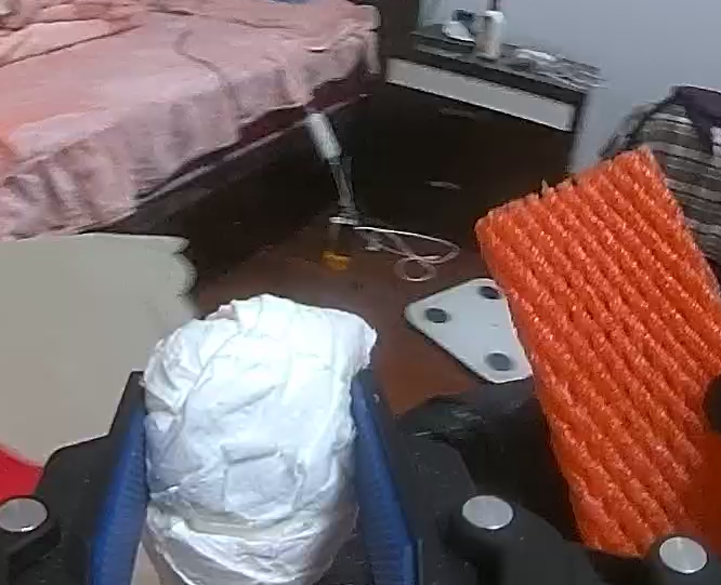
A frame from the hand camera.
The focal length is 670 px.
The point at (x=645, y=467) lies at roughly 16.6 cm from the camera.
In camera coordinates, the point at (x=325, y=473) has a depth of 10.2 cm.
Measured from the camera, the point at (x=327, y=30) is 151.6 cm away.
